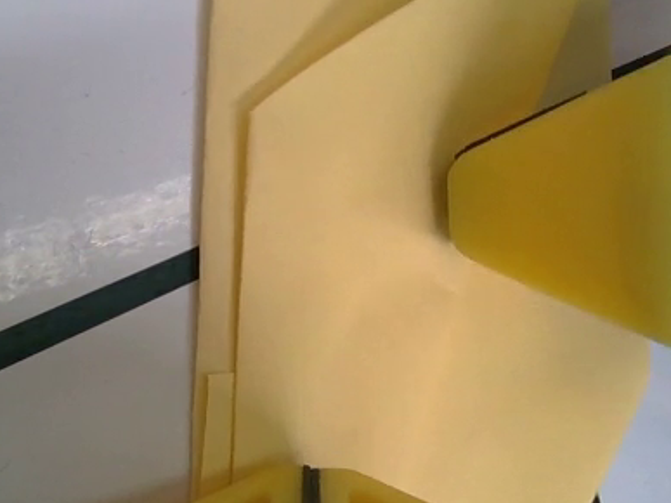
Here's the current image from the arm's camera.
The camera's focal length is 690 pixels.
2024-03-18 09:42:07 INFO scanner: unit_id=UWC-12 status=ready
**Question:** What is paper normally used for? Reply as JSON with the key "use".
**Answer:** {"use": "writing, drawing or printing on"}

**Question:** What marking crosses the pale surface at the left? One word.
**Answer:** Stripe

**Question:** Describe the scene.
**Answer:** Pale yellow pieces that look like paper or card lie overlapping on a light grey surface crossed by a dark line. A brighter yellow, rounded-edged object juts in from the right, and more yellow parts show at the bottom edge.

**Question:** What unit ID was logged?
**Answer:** The logged unit ID is UWC-12.

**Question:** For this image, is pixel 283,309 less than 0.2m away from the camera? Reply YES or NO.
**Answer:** YES

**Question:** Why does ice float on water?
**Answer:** Ice floats because it is less dense than liquid water.

